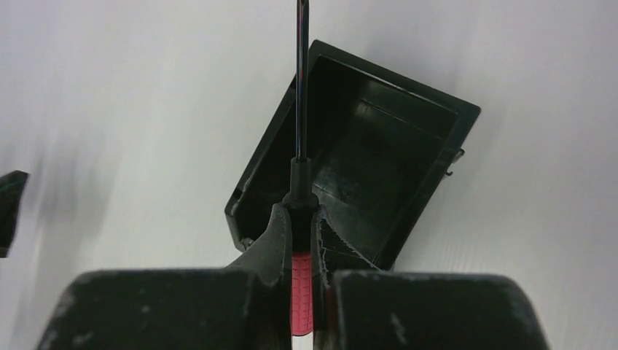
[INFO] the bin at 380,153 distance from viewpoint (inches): 11
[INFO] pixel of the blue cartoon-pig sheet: Not in the image.
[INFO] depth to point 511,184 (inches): 10
